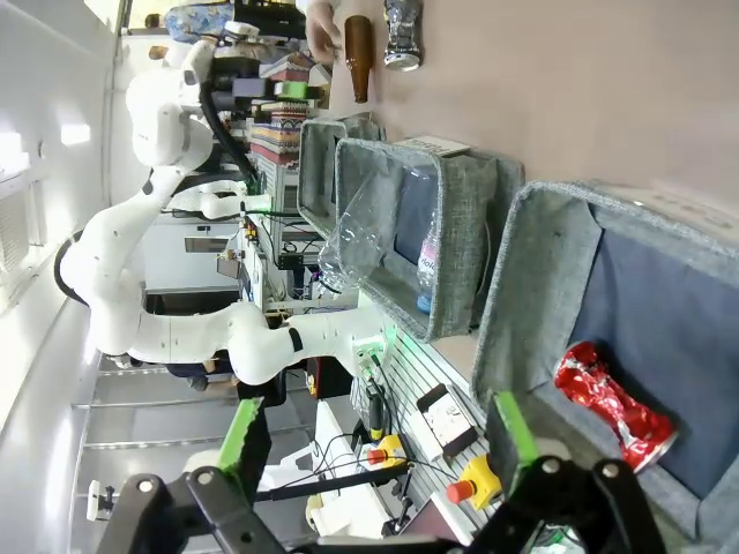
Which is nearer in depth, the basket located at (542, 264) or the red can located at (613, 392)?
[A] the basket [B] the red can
[B] the red can
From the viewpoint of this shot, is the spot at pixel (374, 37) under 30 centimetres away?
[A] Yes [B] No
[B] No
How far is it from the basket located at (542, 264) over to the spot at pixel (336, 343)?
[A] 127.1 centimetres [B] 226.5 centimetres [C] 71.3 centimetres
[C] 71.3 centimetres
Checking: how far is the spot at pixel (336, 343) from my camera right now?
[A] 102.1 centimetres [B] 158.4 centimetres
[A] 102.1 centimetres
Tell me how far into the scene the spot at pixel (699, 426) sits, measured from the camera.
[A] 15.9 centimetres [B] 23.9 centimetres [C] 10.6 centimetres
[B] 23.9 centimetres
